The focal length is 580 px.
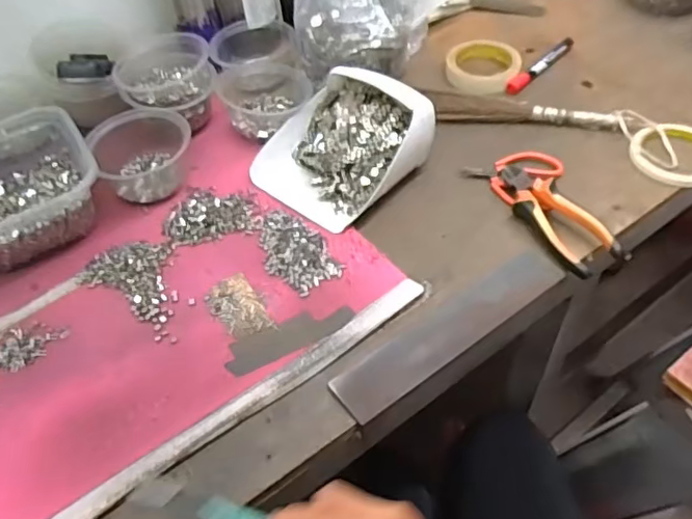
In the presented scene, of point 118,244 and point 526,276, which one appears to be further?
point 118,244

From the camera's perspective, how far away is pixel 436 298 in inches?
21.86

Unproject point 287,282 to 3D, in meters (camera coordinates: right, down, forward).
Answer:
(-0.057, 0.023, 0.568)

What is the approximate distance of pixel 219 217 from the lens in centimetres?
62.0

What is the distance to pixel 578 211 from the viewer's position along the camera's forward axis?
576mm

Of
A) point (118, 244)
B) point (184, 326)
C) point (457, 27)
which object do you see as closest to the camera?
point (184, 326)

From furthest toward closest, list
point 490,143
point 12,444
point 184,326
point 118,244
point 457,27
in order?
point 457,27 > point 490,143 > point 118,244 > point 184,326 > point 12,444

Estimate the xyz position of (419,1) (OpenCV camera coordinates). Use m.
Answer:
(0.104, -0.367, 0.827)

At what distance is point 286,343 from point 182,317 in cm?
10.8

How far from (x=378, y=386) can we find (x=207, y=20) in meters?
0.554

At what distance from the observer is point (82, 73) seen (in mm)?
656

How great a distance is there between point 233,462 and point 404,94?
400mm

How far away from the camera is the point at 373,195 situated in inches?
23.90

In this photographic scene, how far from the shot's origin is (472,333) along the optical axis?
0.526m

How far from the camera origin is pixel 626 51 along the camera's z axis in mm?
785

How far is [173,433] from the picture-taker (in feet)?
1.598

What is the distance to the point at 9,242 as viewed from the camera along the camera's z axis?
56.5cm

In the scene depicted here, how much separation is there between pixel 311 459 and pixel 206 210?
28.9 cm

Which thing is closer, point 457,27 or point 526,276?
point 526,276

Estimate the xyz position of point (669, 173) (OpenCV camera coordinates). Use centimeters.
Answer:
(35.2, -9.3, 63.3)

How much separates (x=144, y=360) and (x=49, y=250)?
190 mm

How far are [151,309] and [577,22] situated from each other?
2.320 feet

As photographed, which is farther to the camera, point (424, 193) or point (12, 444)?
point (424, 193)
